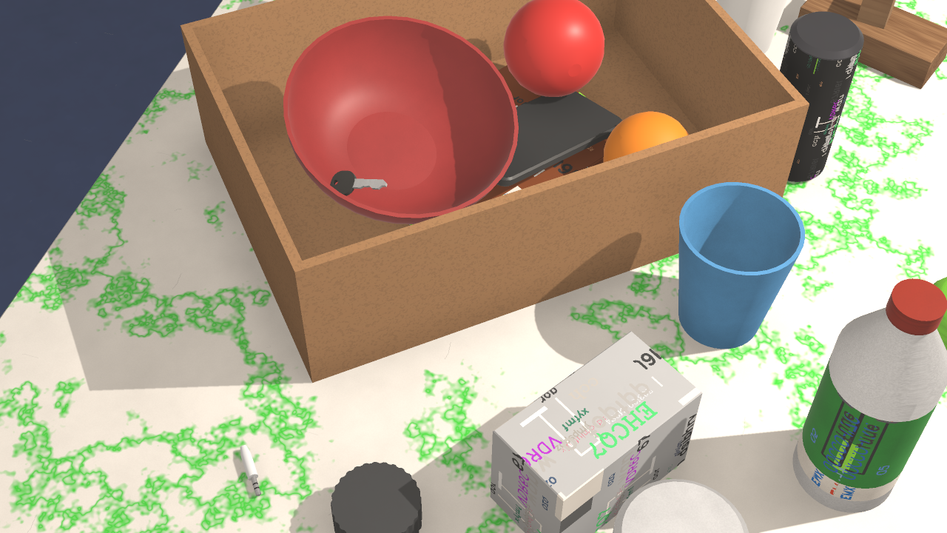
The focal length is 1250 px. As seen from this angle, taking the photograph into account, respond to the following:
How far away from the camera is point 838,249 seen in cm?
94.9

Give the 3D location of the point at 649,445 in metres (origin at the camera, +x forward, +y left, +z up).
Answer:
(0.761, -0.108, -0.109)

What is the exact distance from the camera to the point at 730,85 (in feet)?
3.133

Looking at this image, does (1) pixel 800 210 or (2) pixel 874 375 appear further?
(1) pixel 800 210

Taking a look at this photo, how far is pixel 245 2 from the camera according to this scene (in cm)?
113.3

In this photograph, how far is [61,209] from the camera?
7.163ft

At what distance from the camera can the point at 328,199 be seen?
97.4 centimetres

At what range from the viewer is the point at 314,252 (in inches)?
36.96

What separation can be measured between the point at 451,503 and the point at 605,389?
0.129 metres

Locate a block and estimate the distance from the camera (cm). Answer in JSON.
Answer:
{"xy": [894, 44], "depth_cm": 105.6}

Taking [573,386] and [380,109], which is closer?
[573,386]

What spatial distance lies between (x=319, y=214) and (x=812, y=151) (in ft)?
1.258

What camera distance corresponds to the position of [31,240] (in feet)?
7.009

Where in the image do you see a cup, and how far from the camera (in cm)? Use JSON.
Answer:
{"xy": [737, 243], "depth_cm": 89.1}

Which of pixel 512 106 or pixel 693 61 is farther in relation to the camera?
pixel 693 61

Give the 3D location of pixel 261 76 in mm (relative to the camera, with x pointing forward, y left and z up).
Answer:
(984, 167, 149)

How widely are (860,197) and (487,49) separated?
0.332 meters

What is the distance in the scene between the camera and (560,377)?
0.871m

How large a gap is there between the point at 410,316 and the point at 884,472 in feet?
1.060
